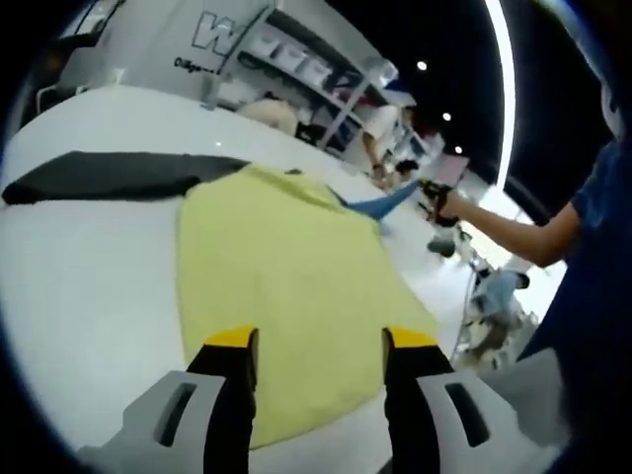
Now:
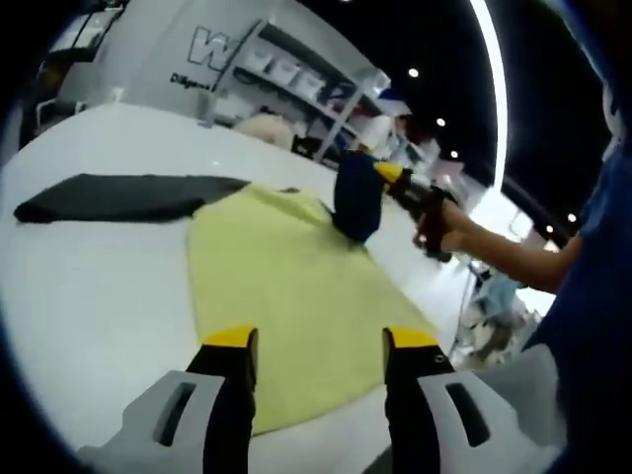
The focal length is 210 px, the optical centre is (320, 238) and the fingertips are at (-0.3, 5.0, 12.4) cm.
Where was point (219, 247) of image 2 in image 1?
[214, 228]
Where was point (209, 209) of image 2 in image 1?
[205, 188]
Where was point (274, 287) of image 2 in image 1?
[273, 276]
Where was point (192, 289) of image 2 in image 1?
[178, 273]
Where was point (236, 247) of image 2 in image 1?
[232, 229]
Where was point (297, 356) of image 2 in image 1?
[298, 357]
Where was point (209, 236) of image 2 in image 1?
[203, 216]
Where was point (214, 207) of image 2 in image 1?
[211, 186]
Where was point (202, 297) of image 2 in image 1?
[193, 285]
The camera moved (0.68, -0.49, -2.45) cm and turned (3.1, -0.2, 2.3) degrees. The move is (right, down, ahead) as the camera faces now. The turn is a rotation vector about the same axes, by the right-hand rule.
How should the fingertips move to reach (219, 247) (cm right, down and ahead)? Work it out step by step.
Same point in image 1: (214, 228)
Lens distortion: small
With the camera's turn undone = (214, 228) rotated by (-3.1, 0.2, -2.3) degrees = (215, 244)
Shift in x = 215 - 219 = -4 px, too small to triangulate
Depth by eye ≈ 22.7 cm
Right of the camera ≈ -11.9 cm
Down from the camera ≈ 1.1 cm
Offset = (right, down, depth) - fingertips = (-11.9, 1.1, 22.7) - (-0.3, 5.0, 12.4) = (-11.6, -3.9, 10.3) cm
Between the fingers? no
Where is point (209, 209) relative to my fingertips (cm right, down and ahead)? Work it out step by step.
Same point in image 1: (205, 188)
Lens distortion: too large to triangulate
Depth by eye ≈ 26.4 cm
Right of the camera ≈ -15.6 cm
Down from the camera ≈ -4.0 cm
Offset = (right, down, depth) - fingertips = (-15.6, -4.0, 26.4) - (-0.3, 5.0, 12.4) = (-15.3, -9.0, 14.0) cm
Between the fingers? no
